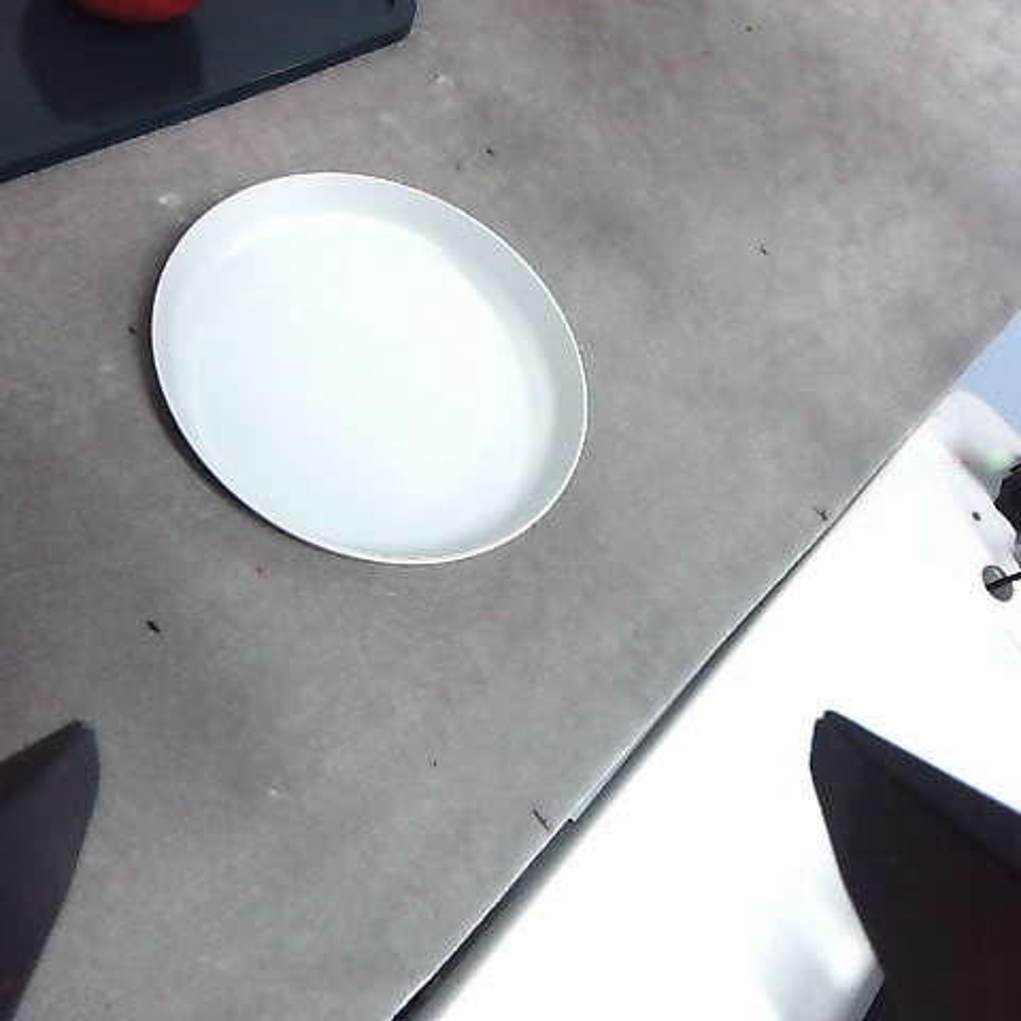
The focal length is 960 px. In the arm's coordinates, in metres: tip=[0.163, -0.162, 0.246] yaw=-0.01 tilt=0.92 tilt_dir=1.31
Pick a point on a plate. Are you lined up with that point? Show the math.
Plate: at (369, 362)
Where the gripper would land if it went straight down: (248, 942)
Offset right in the image ≈ 0.026 m
Offset up in the image ≈ 0.228 m
Image right, in the arm's axes = (cos(yaw), sin(yaw)) = (cos(-0.01), sin(-0.01)) = (1.000, -0.010)
Image up, in the arm's axes = (-sin(yaw), cos(yaw)) = (0.010, 1.000)
Move = offset right × image right + offset up × image up = 0.026 × (1.000, -0.010) + 0.228 × (0.010, 1.000) = (0.028, 0.228) m
Target = tip + move = (0.163, -0.162) + (0.028, 0.228) = (0.191, 0.066) m
Distance to move = √(0.028² + 0.228²) = 0.230 m
Lined up (within 0.02 m)? 0.230 ≥ 0.02, so no
